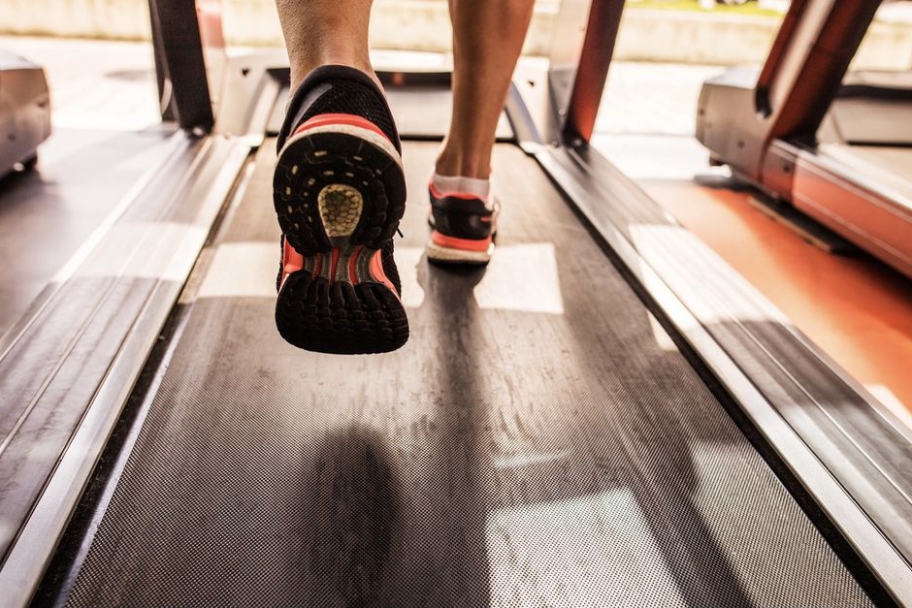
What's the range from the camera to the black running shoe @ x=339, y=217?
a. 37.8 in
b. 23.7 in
b. 23.7 in
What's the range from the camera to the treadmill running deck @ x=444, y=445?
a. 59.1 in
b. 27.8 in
b. 27.8 in
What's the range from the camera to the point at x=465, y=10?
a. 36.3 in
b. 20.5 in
a. 36.3 in
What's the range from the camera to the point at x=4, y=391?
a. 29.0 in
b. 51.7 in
a. 29.0 in
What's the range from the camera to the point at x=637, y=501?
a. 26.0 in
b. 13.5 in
a. 26.0 in
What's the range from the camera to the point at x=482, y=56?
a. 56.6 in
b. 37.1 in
b. 37.1 in
